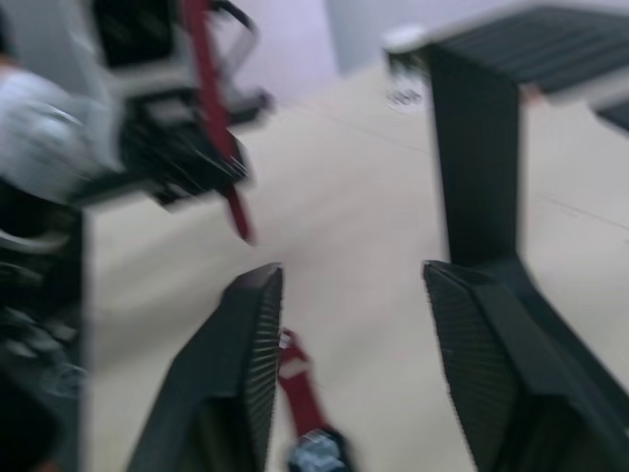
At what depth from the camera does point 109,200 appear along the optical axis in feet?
0.61

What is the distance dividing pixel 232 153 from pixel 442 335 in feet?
0.31

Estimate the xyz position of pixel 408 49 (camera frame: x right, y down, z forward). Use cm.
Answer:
(12.2, -23.7, 50.0)

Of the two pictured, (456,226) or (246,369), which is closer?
(246,369)

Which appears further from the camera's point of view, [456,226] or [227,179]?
[456,226]

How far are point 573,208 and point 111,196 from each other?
320 millimetres

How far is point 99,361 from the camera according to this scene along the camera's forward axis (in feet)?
1.03

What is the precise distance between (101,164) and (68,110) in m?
0.08

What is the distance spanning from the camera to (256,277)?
0.08m

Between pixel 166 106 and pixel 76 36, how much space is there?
0.153 feet

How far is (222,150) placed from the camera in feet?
0.47

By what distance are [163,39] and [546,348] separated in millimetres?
206

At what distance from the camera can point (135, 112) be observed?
194 mm

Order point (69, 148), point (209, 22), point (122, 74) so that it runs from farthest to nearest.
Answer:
point (69, 148) → point (122, 74) → point (209, 22)

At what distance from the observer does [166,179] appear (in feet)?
0.60

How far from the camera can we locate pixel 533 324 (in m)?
0.07

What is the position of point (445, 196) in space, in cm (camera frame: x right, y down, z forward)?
(7.4, -2.1, 21.9)

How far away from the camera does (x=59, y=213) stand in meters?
0.28

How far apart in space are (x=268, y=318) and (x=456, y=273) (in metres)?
0.04

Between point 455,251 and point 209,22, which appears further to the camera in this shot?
point 455,251

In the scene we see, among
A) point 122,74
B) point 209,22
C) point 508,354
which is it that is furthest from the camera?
point 122,74

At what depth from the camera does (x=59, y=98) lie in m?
0.24

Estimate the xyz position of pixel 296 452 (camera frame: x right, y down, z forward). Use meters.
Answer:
(-0.009, 0.116, 0.203)
